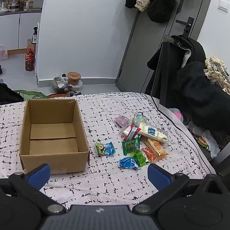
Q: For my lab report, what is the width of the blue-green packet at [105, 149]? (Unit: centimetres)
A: 3.7
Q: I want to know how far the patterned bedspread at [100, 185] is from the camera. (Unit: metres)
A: 0.365
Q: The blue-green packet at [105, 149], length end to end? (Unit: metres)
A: 0.056
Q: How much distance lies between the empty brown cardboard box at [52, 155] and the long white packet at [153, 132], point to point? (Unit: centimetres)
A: 33.8
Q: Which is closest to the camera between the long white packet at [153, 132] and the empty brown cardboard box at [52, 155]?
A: empty brown cardboard box
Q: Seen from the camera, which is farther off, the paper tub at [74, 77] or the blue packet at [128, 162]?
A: paper tub
